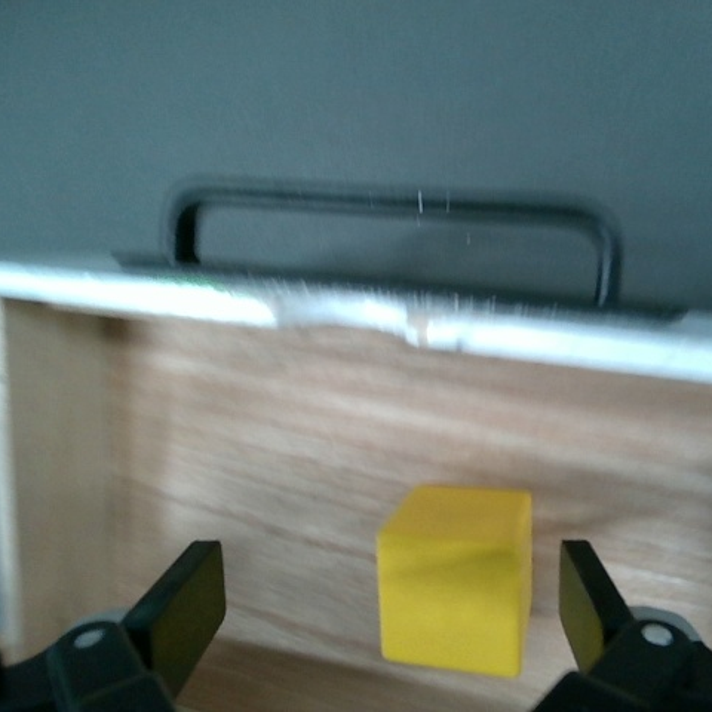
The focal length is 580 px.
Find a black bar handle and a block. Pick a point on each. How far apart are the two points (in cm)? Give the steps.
Black bar handle: pixel (187, 218), depth: about 21.1 cm
Block: pixel (454, 548), depth: about 18.0 cm
Offset across the image: about 14.7 cm
Depth offset = 21.1 - 18.0 = 3.1 cm
Straight-line distance = sqrt(offset across the image^2 + depth offset^2) = sqrt(14.7^2 + 3.1^2) = 15.0 cm
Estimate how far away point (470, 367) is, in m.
0.229
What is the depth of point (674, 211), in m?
0.299
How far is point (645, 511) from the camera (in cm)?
22.3
